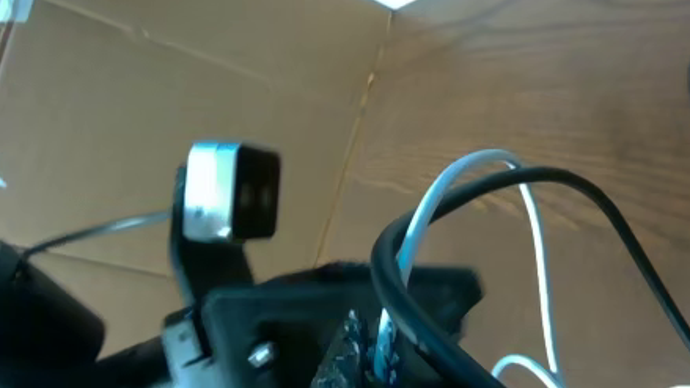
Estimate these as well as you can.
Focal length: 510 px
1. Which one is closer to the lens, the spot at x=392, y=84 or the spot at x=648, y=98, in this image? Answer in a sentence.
I'd say the spot at x=648, y=98.
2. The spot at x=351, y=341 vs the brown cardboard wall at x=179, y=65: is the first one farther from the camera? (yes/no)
No
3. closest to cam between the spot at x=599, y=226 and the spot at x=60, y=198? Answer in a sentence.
The nearer one is the spot at x=599, y=226.
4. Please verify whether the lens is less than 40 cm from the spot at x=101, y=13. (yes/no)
No
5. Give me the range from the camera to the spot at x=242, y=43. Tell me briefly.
89.2 cm from the camera.
